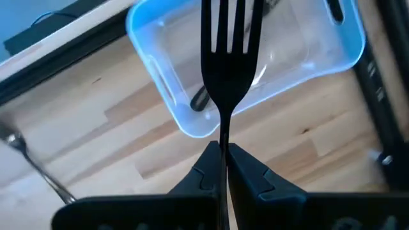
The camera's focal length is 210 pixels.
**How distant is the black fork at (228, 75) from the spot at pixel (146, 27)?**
~201mm

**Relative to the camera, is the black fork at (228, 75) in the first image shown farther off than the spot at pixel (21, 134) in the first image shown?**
no

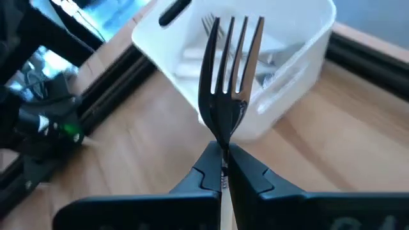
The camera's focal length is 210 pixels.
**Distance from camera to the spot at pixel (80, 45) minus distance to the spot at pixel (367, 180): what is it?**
~473mm

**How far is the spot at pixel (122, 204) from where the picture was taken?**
~34mm

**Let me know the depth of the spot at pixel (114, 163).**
~293mm

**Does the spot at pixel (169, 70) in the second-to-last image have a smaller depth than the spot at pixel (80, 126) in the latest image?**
yes

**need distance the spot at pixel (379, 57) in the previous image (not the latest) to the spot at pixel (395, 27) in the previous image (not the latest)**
~37mm

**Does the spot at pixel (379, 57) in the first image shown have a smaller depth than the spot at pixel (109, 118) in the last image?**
yes

